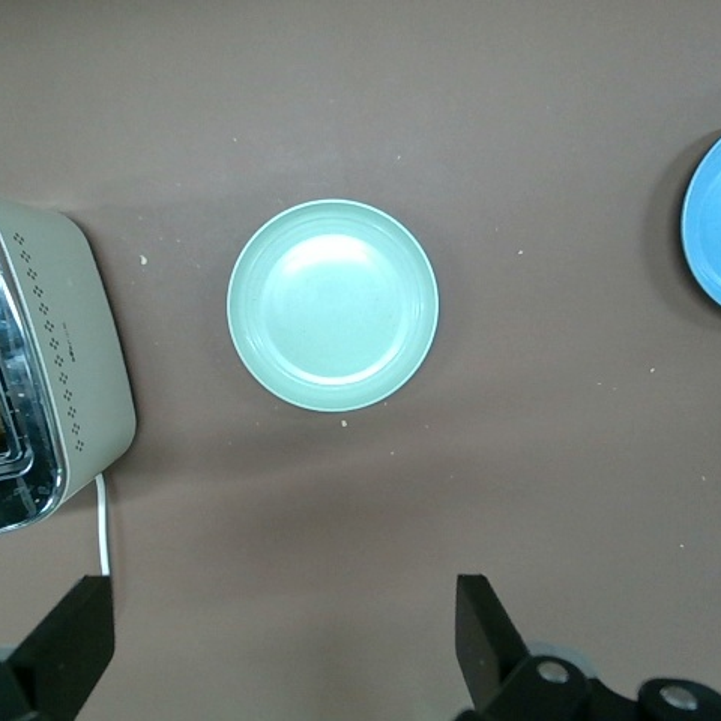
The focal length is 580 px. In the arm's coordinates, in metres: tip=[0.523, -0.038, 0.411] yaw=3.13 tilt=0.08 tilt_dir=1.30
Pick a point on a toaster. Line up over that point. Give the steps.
Toaster: at (15, 262)
Where the gripper would land: (321, 360)
Gap right in the picture ≈ -0.207 m
Gap up in the picture ≈ 0.099 m
Picture right, in the arm's axes = (cos(yaw), sin(yaw)) = (cos(3.13), sin(3.13)) = (-1.000, 0.012)
Picture up, in the arm's axes = (-sin(yaw), cos(yaw)) = (-0.012, -1.000)
Move = gap right · picture right + gap up · picture up = -0.207 · (-1.000, 0.012) + 0.099 · (-0.012, -1.000) = (0.206, -0.101) m
Goal = tip + move = (0.523, -0.038) + (0.206, -0.101) = (0.729, -0.139) m
Distance to move = √(0.206² + (-0.101)²) = 0.229 m
Lined up before moving (within 0.02 m)? 0.229 ≥ 0.02, so no
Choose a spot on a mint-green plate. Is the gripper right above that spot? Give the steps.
Mint-green plate: at (334, 292)
Where the gripper would land: (321, 360)
Gap right in the picture ≈ 0.013 m
Gap up in the picture ≈ 0.066 m
Picture right, in the arm's axes = (cos(yaw), sin(yaw)) = (cos(3.13), sin(3.13)) = (-1.000, 0.012)
Picture up, in the arm's axes = (-sin(yaw), cos(yaw)) = (-0.012, -1.000)
Move = gap right · picture right + gap up · picture up = 0.013 · (-1.000, 0.012) + 0.066 · (-0.012, -1.000) = (-0.014, -0.066) m
Goal = tip + move = (0.523, -0.038) + (-0.014, -0.066) = (0.509, -0.104) m
Distance to move = √((-0.014)² + (-0.066)²) = 0.067 m
Lined up (within 0.02 m)? 0.067 ≥ 0.02, so no
